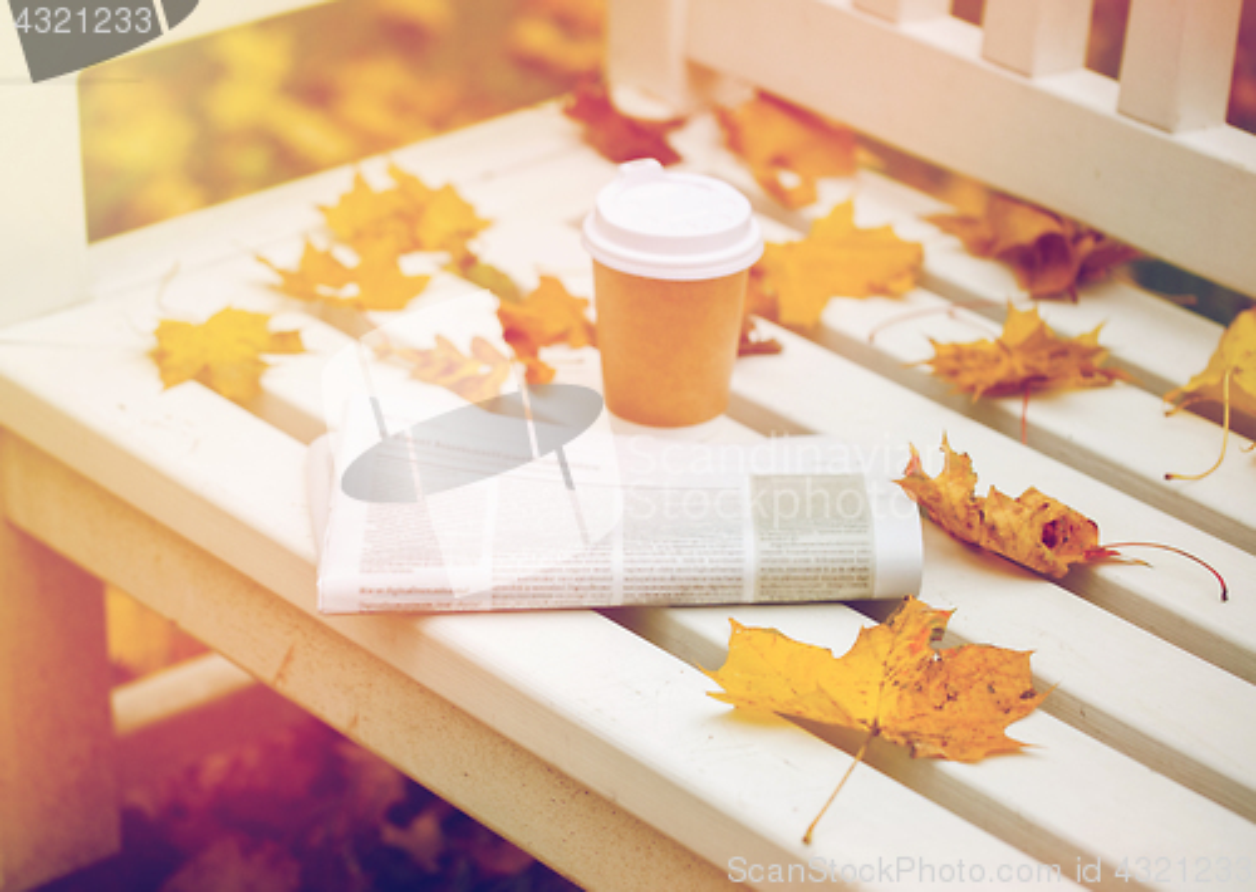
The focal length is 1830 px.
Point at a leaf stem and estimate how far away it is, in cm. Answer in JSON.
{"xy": [1171, 549], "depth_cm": 84.5}
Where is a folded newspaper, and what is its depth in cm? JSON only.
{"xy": [599, 516], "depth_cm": 83.0}
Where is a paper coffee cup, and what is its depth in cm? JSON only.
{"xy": [669, 290], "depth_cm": 87.0}
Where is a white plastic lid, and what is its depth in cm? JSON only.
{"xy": [671, 224], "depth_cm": 85.8}
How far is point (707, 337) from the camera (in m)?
0.894
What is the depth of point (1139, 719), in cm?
77.5
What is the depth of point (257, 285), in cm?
103.1
